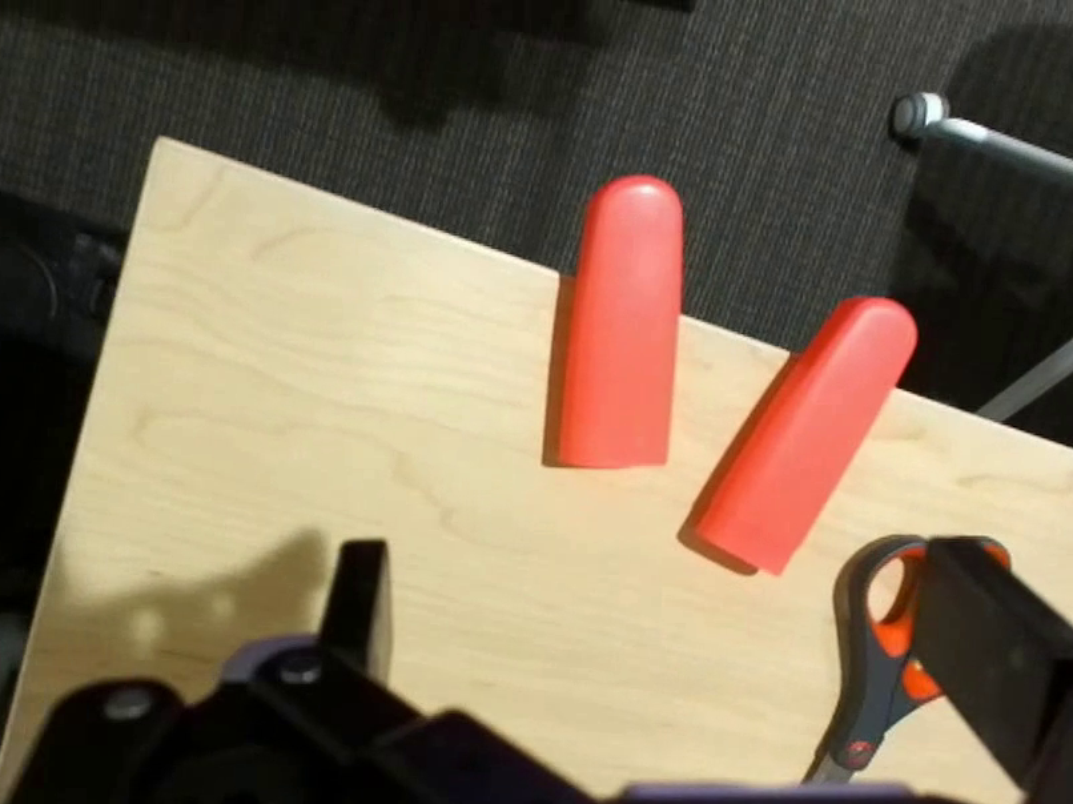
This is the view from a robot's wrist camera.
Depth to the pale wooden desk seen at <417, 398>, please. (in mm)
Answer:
It's 369 mm away.
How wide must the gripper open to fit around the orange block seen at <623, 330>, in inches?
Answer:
Looks like 1.8 in.
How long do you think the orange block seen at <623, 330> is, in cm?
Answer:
My estimate is 10.8 cm.
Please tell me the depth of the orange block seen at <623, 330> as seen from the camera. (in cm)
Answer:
That's 36.4 cm.
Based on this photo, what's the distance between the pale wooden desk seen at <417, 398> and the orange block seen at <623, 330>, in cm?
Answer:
That's roughly 8.1 cm.
